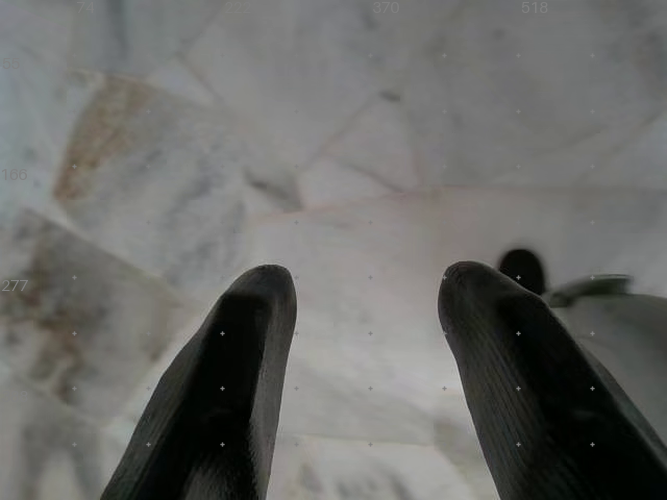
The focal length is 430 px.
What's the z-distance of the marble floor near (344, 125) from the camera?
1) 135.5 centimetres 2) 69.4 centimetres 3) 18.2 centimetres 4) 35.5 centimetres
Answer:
2
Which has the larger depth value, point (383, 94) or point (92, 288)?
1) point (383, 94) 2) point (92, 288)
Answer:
2
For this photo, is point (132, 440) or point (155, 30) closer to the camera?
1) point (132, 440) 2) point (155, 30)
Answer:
1
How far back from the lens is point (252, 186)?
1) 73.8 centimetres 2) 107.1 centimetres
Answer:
1
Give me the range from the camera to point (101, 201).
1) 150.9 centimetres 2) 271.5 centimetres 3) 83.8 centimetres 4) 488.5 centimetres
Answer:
3
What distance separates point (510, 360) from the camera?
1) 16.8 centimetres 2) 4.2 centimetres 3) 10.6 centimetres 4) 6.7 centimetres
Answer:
4
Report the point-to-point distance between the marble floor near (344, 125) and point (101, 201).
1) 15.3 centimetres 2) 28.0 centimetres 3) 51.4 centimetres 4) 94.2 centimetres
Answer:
3
